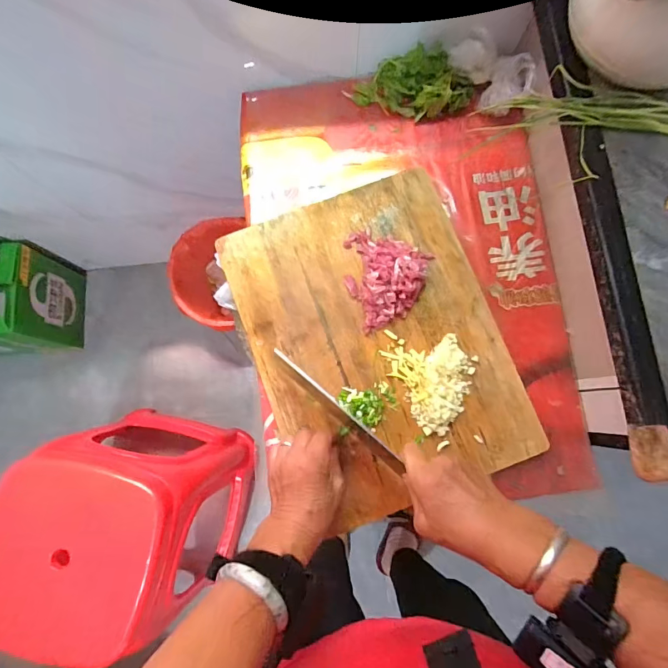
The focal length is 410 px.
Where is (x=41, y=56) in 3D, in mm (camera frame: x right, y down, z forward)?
(-467, -443, 653)

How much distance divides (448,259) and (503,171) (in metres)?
0.159

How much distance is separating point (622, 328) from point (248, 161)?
494mm

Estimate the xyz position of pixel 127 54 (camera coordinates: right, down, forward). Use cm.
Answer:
(-36.2, -49.1, 71.6)

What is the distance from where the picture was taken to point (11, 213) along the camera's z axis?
89.9 centimetres

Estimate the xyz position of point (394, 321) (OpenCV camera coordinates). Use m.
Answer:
(0.076, -0.016, 0.516)

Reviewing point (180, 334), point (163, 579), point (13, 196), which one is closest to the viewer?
point (163, 579)

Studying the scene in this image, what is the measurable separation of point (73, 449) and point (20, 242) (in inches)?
20.95

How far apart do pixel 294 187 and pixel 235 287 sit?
0.536ft

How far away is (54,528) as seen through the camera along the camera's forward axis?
651mm

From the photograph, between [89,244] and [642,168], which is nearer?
[642,168]

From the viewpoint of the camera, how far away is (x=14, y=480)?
65.2 cm

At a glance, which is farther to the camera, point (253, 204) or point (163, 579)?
point (163, 579)

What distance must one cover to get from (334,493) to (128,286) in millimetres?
947

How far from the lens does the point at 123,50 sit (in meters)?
0.707

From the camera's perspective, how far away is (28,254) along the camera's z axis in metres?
0.950

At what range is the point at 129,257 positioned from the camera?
1.073m

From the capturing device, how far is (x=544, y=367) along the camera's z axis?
52.1cm

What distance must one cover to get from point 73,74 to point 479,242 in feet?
2.419

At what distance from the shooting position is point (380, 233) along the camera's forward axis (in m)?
0.529

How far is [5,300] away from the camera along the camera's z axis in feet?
2.982

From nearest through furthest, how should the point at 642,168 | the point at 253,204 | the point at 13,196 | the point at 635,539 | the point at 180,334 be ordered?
the point at 642,168 < the point at 253,204 < the point at 13,196 < the point at 180,334 < the point at 635,539

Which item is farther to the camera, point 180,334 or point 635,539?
point 635,539
